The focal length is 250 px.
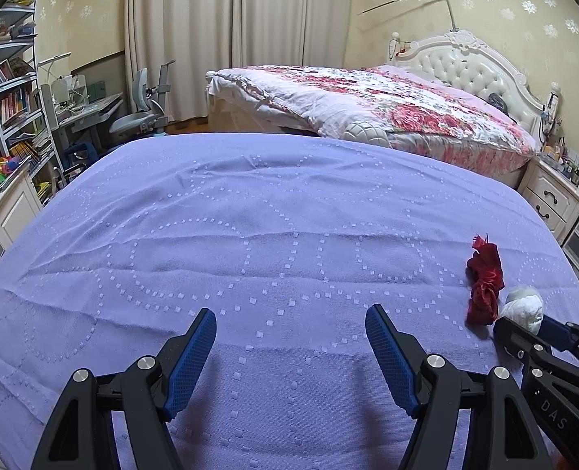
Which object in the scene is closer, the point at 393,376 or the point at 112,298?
the point at 393,376

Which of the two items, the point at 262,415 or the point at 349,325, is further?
the point at 349,325

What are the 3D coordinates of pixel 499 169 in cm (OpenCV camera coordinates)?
(100.6, -33.5, 86.2)

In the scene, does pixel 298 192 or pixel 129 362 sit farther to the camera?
pixel 298 192

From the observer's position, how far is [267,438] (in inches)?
3.56

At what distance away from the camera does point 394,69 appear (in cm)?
184.8

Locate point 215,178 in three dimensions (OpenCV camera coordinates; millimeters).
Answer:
(-82, -63, 264)

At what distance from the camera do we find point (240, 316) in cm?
14.3

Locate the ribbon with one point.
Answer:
(483, 286)

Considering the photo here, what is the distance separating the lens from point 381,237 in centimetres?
20.0

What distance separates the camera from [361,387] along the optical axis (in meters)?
0.111

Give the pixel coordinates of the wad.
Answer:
(526,302)

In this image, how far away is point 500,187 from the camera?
12.24 inches

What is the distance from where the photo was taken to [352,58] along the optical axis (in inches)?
99.73

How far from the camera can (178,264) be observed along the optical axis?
171mm

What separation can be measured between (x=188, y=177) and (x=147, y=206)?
0.058 meters

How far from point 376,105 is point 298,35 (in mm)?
2472

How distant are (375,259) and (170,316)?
150mm

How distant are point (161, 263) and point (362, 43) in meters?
3.501
